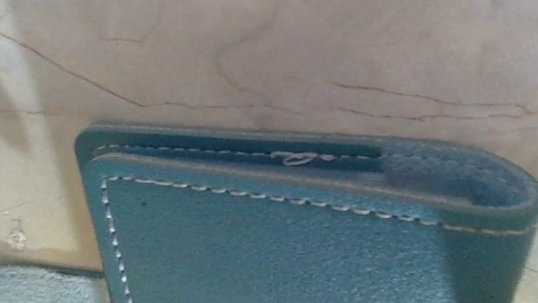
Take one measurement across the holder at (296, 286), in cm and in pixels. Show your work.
Real size ~ 6.9 cm
Edges: (104, 275), (514, 294)
Apparent size = sqrt((514 - 104)**2 + (294 - 275)**2) = 410 px
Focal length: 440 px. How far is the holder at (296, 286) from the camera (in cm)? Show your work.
Distance = focal length * real size / apparent size = 440 * 6.9 / 410 = 7.4 cm
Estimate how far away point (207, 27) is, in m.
0.072
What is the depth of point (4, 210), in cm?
10.2
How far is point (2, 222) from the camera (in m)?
0.105
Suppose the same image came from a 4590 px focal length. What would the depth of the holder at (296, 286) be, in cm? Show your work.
Distance = focal length * real size / apparent size = 4590 * 6.9 / 410 = 77.2 cm
